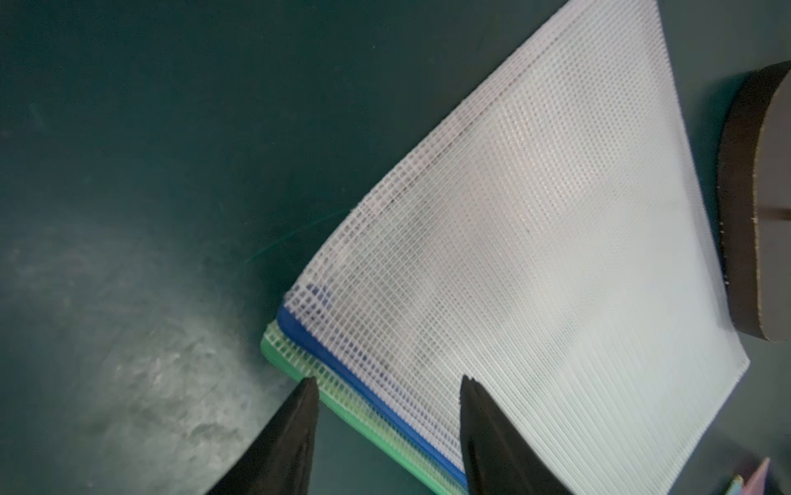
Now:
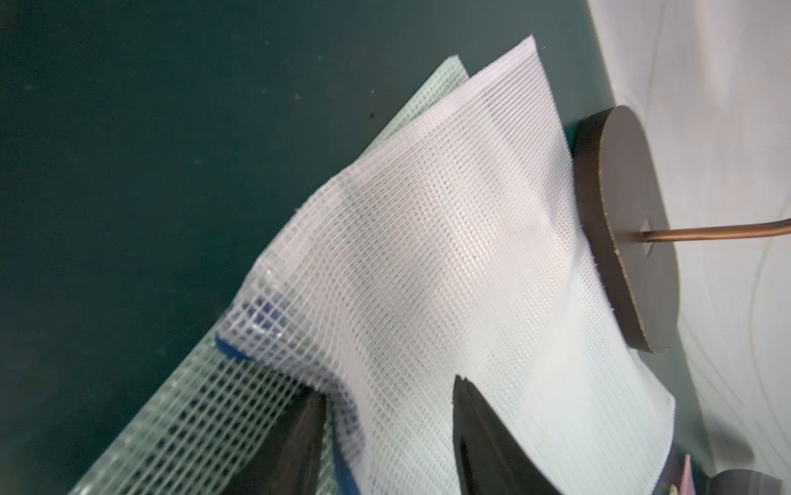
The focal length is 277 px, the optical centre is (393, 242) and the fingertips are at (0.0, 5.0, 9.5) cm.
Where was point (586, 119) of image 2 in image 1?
[759, 70]
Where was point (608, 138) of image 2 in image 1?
[779, 95]
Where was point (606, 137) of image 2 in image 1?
[781, 92]
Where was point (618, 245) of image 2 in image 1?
[759, 214]
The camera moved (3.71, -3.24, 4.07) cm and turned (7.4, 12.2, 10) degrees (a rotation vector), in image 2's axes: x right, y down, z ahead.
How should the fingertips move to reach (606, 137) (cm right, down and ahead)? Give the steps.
Same point in image 1: (781, 92)
Lens distortion: small
Corrected for the turn = (781, 92) rotated by (-7.4, -12.2, -10) degrees = (610, 117)
Shift in y = 117 - 137 = -20 px
Pixels from centre = 117 - 242 = -125 px
Depth = (focal length × move down - pixels from centre × move ahead) / shift = (277 × (-3.24) - (-125) × 4.07) / (-20) = (-897.48 - (-508.75)) / (-20) = -388.73 / (-20) = 19.4 cm
Right of the camera ≈ 15.0 cm
Down from the camera ≈ -6.9 cm
Offset = (right, down, depth) - fingertips = (15.0, -6.9, 19.4) - (0.0, 5.0, 9.5) = (15.0, -11.9, 9.9) cm
Between the fingers? no
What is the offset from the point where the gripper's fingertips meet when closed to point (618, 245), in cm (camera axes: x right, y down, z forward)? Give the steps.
Same point in image 1: (759, 214)
Lens distortion: small
Corrected for the turn = (759, 214) rotated by (-7.4, -12.2, -10) degrees = (623, 207)
Shift in y = 207 - 245 = -38 px
Pixels from centre = 207 - 242 = -35 px
Depth = (focal length × move down - pixels from centre × move ahead) / shift = (277 × (-3.24) - (-35) × 4.07) / (-38) = (-897.48 - (-142.45)) / (-38) = -755.03 / (-38) = 19.9 cm
Right of the camera = (x - centre x) × depth / focal length = (618 - 393) × 19.9 / 277 = 16.2 cm
Down from the camera = (y - centre y) × depth / focal length = (245 - 242) × 19.9 / 277 = 0.2 cm
Offset = (right, down, depth) - fingertips = (16.2, 0.2, 19.9) - (0.0, 5.0, 9.5) = (16.2, -4.8, 10.4) cm
Between the fingers? no
